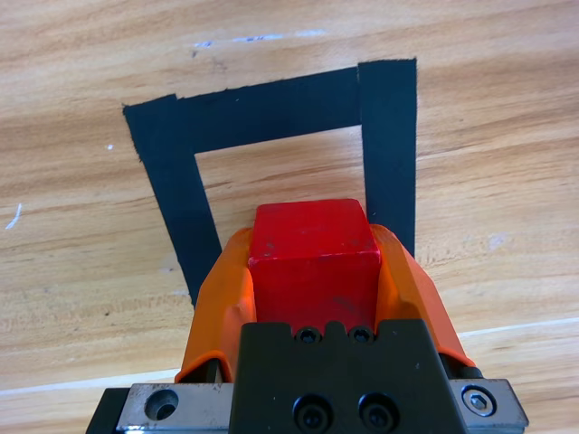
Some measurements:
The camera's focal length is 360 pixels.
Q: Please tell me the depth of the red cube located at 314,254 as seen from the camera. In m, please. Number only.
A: 0.110
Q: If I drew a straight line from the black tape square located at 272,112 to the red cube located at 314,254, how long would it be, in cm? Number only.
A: 5.3
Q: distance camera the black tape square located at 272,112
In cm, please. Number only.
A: 12.6
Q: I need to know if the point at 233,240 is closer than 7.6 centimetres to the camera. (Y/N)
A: N
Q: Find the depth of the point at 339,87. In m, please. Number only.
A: 0.123
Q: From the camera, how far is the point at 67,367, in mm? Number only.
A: 182
